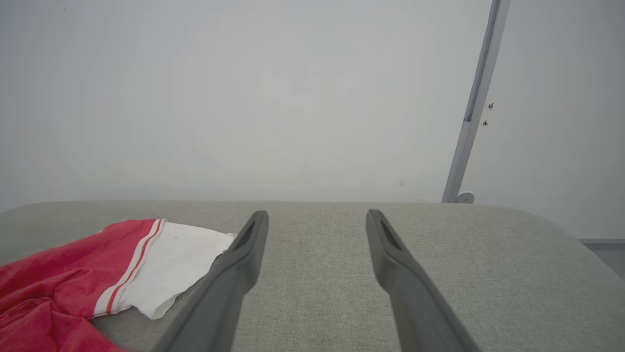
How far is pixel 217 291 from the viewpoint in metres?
0.074

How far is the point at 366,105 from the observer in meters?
0.494

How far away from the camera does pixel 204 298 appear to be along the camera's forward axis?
0.230 ft

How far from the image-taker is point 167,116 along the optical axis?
52.1cm

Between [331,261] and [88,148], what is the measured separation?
0.647 m

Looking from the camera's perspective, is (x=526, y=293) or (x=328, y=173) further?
(x=328, y=173)

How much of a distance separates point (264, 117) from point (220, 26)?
0.180m

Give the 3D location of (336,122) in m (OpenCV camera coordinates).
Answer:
(0.053, -0.110, 0.513)

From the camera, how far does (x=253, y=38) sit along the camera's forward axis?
448mm

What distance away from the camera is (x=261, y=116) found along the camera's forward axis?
514 millimetres

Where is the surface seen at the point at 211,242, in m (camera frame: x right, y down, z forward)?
(-0.137, 0.092, 0.331)

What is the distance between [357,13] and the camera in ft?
1.387

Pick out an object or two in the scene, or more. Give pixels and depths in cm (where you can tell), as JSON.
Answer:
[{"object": "metal pole", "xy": [469, 117]}, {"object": "pale wall", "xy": [293, 97], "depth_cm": 49.3}]

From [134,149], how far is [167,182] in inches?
4.09

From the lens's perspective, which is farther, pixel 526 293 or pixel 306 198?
pixel 306 198

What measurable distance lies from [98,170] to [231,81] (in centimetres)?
43.0

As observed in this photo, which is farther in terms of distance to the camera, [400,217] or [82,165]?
[82,165]

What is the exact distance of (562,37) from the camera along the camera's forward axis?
1.526 feet
